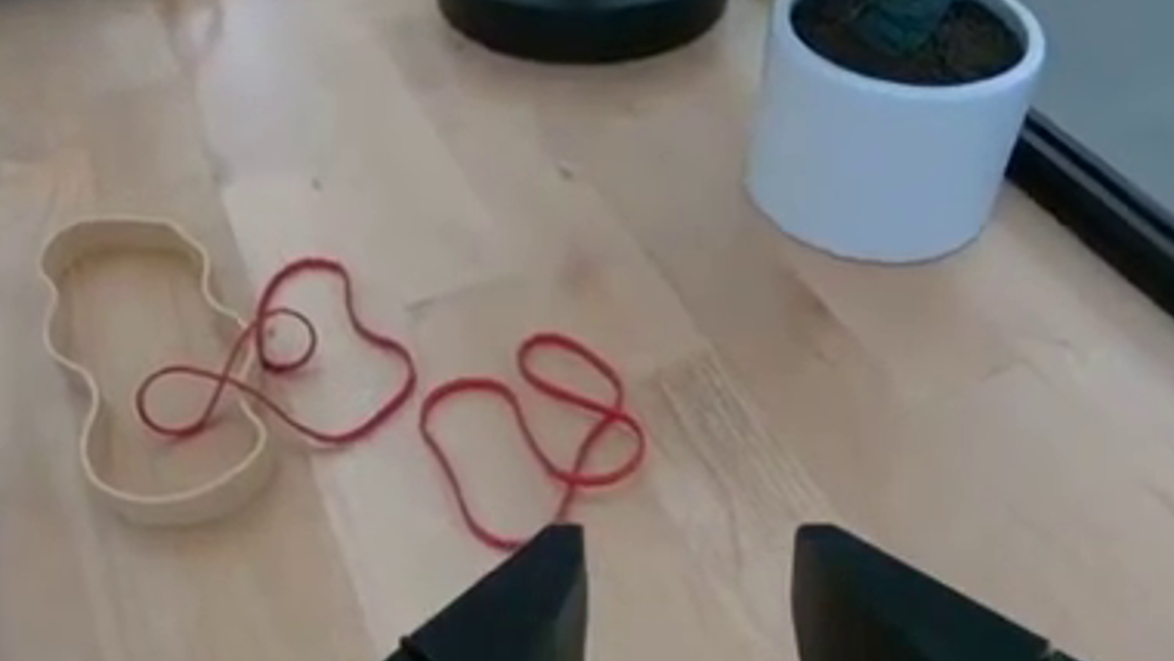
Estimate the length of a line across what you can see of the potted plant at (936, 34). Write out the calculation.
True size ≈ 9.4 cm
Edge pixels: (776, 5), (1043, 55)
Size in the image = √((1043 − 776)² + (55 − 5)²) = 272 px
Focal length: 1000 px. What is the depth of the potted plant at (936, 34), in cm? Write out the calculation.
Depth = focal length × true size / size in the image = 1000 × 9.4 / 272 = 34.6 cm
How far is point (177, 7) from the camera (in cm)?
50.3
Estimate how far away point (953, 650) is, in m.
0.075
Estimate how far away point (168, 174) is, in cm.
41.3
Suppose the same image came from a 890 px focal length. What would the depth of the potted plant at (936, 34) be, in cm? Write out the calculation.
Depth = focal length × true size / size in the image = 890 × 9.4 / 272 = 30.8 cm
